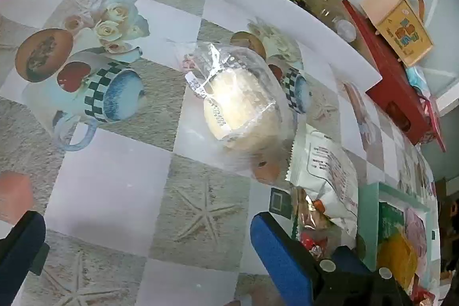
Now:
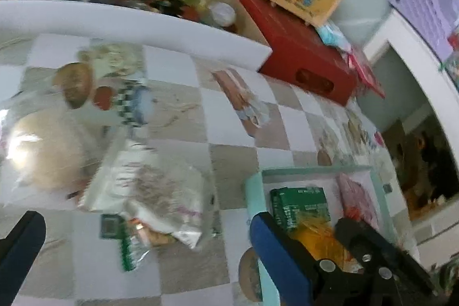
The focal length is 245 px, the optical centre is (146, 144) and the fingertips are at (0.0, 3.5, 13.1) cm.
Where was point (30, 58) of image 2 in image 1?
[204, 12]
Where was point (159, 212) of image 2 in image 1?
[338, 197]
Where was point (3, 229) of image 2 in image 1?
[176, 184]
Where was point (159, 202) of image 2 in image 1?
[338, 189]
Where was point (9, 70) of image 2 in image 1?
[186, 15]
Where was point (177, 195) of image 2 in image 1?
[346, 185]
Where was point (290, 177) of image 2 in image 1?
[389, 195]
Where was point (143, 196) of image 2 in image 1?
[332, 181]
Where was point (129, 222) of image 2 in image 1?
[301, 202]
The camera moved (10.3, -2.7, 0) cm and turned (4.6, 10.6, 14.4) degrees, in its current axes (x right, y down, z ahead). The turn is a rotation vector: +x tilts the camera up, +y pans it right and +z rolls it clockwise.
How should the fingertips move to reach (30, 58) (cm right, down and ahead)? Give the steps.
Match in image 1: (204, 12)
Lens distortion: too large to triangulate
Depth ≈ 21.6 cm
Right of the camera ≈ -11.6 cm
Down from the camera ≈ -8.7 cm
From the fingertips = (right, down, depth) − fingertips = (-11.6, -8.7, 21.6) − (0.0, 3.5, 13.1) = (-11.6, -12.2, 8.5) cm
Would closing now pinch that exact spot? no
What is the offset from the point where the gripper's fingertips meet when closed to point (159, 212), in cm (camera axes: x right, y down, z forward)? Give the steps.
Match in image 1: (338, 197)
Lens distortion: too large to triangulate
Depth ≈ 14.5 cm
Right of the camera = (x − centre x) × depth ÷ focal length = (159 − 146) × 14.5 ÷ 245 = 0.8 cm
Down from the camera = (y − centre y) × depth ÷ focal length = (212 − 144) × 14.5 ÷ 245 = 4.0 cm
From the fingertips = (right, down, depth) − fingertips = (0.8, 4.0, 14.5) − (0.0, 3.5, 13.1) = (0.8, 0.5, 1.4) cm
Would closing now pinch that exact spot? maybe
